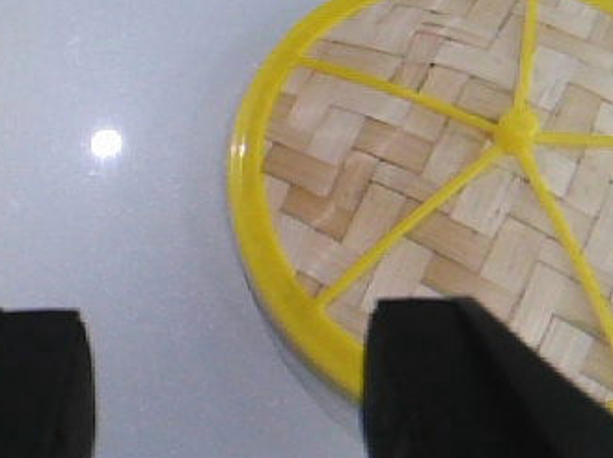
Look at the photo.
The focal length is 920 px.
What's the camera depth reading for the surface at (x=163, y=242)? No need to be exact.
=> Looks like 0.38 meters.
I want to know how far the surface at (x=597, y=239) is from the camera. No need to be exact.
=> About 0.35 meters.
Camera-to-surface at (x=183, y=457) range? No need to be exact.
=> I'd say 0.35 meters.
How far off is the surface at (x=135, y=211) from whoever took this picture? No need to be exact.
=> 0.39 meters.
